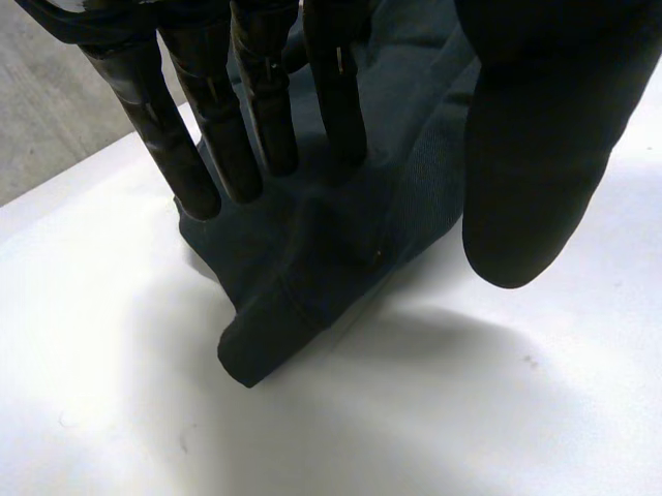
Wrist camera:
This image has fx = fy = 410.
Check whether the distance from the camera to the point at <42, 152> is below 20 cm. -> no
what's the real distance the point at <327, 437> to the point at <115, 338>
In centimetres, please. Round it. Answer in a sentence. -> The point at <327, 437> and the point at <115, 338> sit about 15 cm from each other.
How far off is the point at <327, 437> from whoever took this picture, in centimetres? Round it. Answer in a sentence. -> The camera is separated from the point at <327, 437> by 18 cm.
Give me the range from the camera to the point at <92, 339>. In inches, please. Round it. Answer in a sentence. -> In camera coordinates, the point at <92, 339> has a depth of 10 in.
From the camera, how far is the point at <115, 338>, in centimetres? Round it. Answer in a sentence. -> The z-distance from the camera to the point at <115, 338> is 25 cm.
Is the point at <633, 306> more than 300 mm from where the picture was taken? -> no
